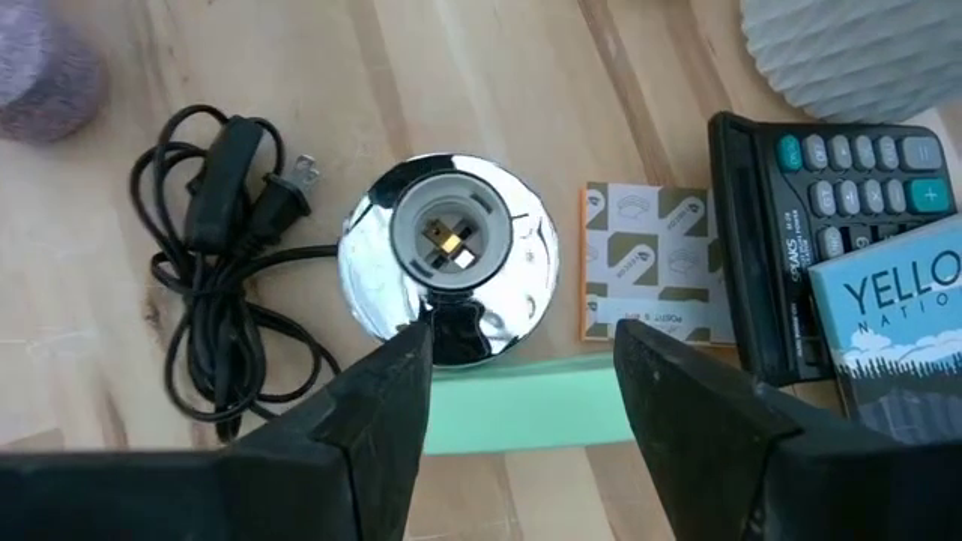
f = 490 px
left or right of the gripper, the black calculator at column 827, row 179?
Right.
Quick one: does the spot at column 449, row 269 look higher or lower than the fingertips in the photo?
Higher.
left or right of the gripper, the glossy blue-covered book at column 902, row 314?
Right.
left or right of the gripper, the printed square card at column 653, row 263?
Right.
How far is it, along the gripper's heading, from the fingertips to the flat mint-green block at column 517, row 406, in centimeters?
About 6.0 cm.
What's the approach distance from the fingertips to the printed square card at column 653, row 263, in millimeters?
About 122 mm.
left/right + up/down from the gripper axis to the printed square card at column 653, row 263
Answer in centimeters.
Right: 7.1 cm, then down: 2.2 cm.
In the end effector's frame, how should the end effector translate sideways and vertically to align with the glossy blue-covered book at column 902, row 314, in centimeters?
Right: 16.8 cm, then down: 3.3 cm.
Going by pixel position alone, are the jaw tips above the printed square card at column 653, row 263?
No.
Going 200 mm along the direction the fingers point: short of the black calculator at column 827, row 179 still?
No.
